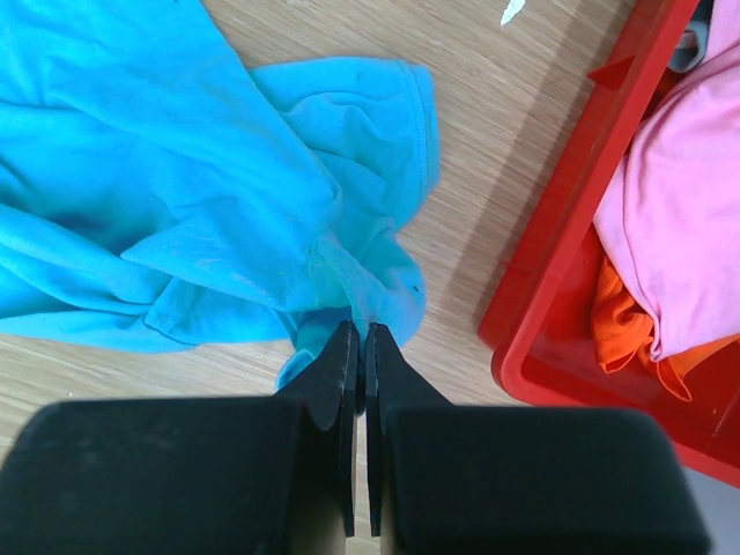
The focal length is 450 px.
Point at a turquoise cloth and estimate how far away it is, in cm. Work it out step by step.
Location: (193, 199)
Endpoints: (219, 32), (219, 341)
Size in the image = 341 − 32 = 309 px
Physical size ≈ 18.8 cm
Distance = focal length × physical size / size in the image = 450 × 18.8 / 309 = 27.4 cm
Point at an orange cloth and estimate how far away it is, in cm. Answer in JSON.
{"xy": [622, 326], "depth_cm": 31.2}
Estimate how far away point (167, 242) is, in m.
0.245
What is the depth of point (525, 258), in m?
0.314
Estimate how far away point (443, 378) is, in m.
0.345
